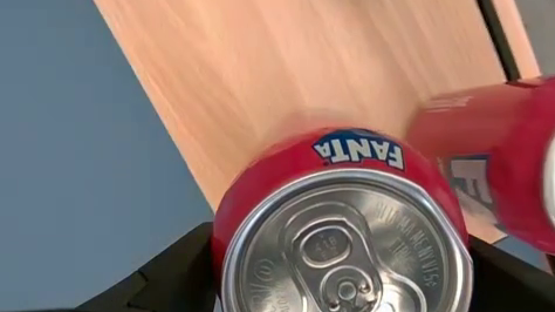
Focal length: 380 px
In a straight line, how far is the red can located at x=343, y=260 from the fingertips?
Options: 5.4 cm | 2.8 cm
2.8 cm
